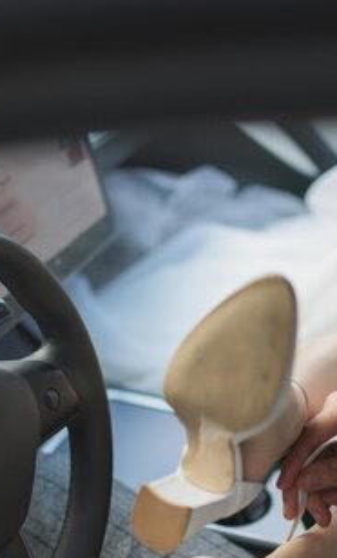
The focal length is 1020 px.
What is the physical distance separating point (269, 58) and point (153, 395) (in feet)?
3.97

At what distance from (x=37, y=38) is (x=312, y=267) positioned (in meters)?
1.38

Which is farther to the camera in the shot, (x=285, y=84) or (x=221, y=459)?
(x=221, y=459)

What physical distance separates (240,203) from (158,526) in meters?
1.36

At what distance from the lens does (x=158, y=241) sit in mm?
1888

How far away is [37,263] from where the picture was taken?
85 centimetres

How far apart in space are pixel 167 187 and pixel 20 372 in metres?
1.23

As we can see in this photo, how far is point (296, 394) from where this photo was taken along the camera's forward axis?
0.71m

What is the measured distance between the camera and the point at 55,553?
2.75ft

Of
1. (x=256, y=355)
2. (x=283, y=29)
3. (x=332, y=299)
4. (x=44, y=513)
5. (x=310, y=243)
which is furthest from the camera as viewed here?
(x=310, y=243)

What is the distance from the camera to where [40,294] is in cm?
85

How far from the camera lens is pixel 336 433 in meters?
0.76

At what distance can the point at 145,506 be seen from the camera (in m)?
0.64

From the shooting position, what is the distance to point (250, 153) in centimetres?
197

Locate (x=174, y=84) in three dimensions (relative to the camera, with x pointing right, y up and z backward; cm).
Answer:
(0, 4, -22)

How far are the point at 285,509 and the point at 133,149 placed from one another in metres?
1.21

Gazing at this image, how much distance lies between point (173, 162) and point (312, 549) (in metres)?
1.35

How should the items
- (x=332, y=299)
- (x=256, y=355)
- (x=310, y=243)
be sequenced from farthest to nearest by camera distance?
(x=310, y=243) > (x=332, y=299) > (x=256, y=355)

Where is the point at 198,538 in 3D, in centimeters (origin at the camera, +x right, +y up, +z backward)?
(3, -25, -96)

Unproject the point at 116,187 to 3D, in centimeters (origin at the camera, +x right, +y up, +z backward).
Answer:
(-10, 17, -199)

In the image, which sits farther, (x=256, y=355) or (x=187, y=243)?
(x=187, y=243)

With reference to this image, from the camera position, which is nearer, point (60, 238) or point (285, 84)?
point (285, 84)

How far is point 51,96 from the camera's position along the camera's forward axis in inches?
9.0
